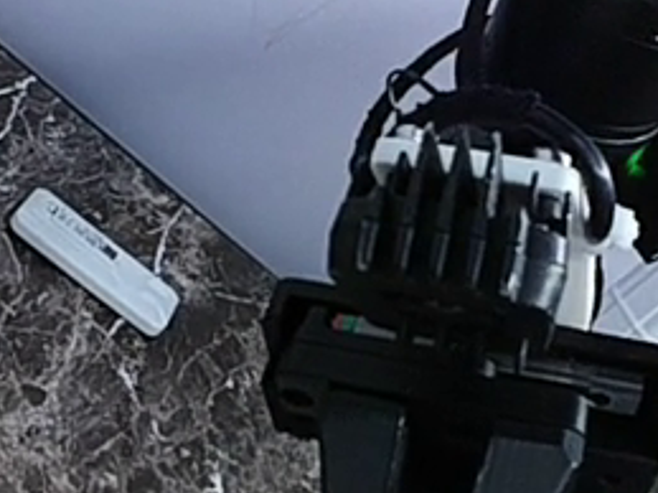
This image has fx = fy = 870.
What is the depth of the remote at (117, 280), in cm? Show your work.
Actual size ≈ 13.2 cm
Edges: (23, 204), (169, 322)
Apparent size = √((169 − 23)² + (322 − 204)²) = 188 px
Depth = focal length × actual size ÷ apparent size = 870 × 13.2 ÷ 188 = 61.1 cm
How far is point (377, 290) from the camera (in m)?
0.137
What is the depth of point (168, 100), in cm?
79.2
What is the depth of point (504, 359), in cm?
19.4
